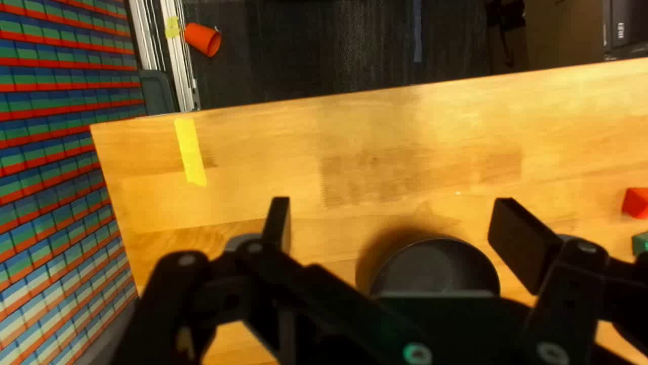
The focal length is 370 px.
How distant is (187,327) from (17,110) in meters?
0.79

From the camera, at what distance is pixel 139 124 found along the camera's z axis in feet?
1.53

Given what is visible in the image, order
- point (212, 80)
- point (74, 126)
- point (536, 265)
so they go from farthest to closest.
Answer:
point (212, 80) → point (74, 126) → point (536, 265)

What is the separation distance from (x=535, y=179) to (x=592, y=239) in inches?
4.96

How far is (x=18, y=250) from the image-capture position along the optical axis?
62.1 cm

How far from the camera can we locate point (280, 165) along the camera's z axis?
0.48 meters

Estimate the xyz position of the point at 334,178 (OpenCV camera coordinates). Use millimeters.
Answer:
(12, -7, 489)

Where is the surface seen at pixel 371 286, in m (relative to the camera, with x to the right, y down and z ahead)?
(0.058, 0.131, 0.475)

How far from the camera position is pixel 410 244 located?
0.47 meters

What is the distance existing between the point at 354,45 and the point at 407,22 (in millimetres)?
199

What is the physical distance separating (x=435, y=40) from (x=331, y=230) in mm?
1041

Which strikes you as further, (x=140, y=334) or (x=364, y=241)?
(x=364, y=241)

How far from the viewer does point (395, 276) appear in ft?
1.73

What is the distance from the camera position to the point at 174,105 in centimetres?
127.1

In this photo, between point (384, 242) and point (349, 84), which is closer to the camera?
point (384, 242)

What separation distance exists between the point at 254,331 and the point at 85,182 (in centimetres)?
86.1

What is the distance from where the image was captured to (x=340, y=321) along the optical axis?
0.256 feet

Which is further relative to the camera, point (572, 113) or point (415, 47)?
point (415, 47)

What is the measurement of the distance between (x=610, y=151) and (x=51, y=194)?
36.45 inches

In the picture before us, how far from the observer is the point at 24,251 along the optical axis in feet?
2.07

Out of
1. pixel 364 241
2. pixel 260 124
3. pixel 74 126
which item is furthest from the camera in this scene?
pixel 74 126

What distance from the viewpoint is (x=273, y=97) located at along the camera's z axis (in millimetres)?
1311

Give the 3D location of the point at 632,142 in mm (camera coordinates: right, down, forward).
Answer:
(403, -55, 488)
